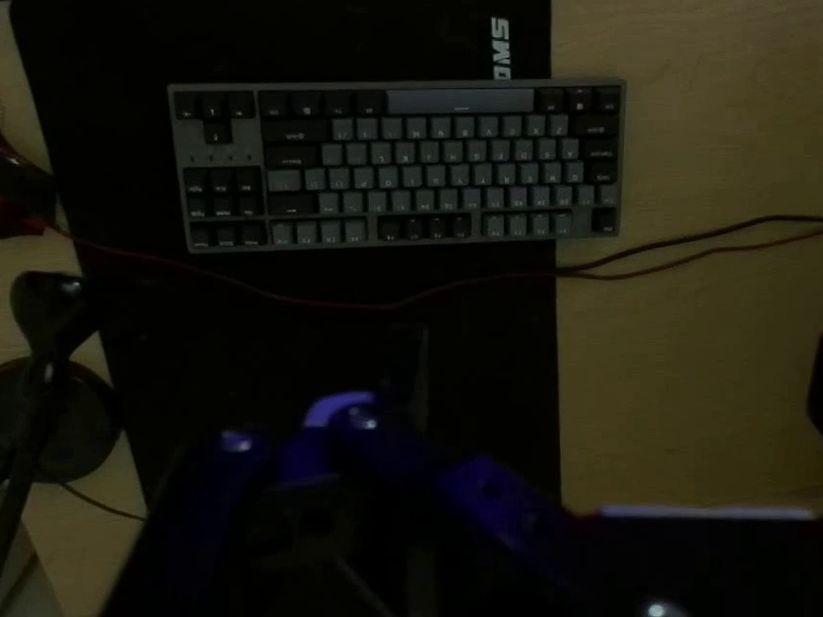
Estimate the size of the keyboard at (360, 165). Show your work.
Physical size ≈ 35.8 cm
Edge pixels: (177, 168), (620, 163)
Size in pixels = √((620 − 177)² + (168 − 163)²) = 443 px
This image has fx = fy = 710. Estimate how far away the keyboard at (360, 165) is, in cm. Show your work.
Depth = focal length × physical size ÷ size in pixels = 710 × 35.8 ÷ 443 = 57.4 cm
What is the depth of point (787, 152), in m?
0.634
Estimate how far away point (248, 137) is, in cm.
56.0
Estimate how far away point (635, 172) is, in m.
0.623
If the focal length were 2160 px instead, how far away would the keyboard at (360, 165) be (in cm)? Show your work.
Depth = focal length × physical size ÷ size in pixels = 2160 × 35.8 ÷ 443 = 174.6 cm
